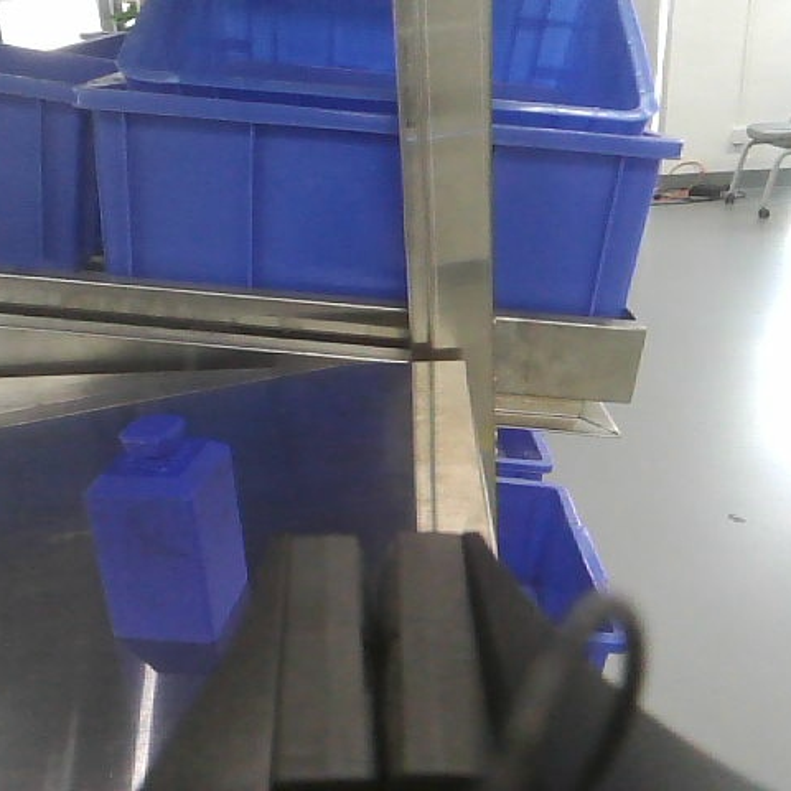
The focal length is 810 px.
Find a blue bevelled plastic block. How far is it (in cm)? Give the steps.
Location: (163, 506)
Endpoints: (149, 415), (183, 644)
Size in pixels = sqrt((183 - 149)^2 + (644 - 415)^2) = 232 px
Physical size: about 9.4 cm
Depth = focal length * physical size / size in pixels = 810 * 9.4 / 232 = 32.8 cm
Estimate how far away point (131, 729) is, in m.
0.291
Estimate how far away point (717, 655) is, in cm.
133.6
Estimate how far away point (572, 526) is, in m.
1.096
